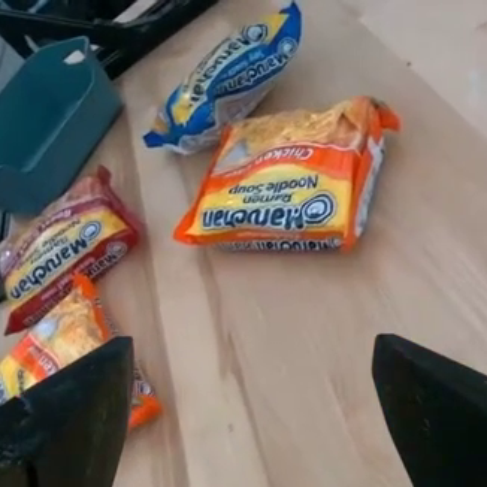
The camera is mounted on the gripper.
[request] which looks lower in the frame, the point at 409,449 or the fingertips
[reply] The point at 409,449
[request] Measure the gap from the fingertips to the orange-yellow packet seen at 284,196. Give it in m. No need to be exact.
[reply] 0.20
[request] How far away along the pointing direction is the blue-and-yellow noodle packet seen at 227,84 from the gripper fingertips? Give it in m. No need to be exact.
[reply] 0.29
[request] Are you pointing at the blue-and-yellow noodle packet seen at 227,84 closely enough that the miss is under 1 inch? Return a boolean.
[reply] False
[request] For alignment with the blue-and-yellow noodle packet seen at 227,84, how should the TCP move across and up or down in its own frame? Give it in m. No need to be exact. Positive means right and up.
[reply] (0.01, 0.06)
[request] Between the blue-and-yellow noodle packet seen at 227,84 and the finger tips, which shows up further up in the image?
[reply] The blue-and-yellow noodle packet seen at 227,84
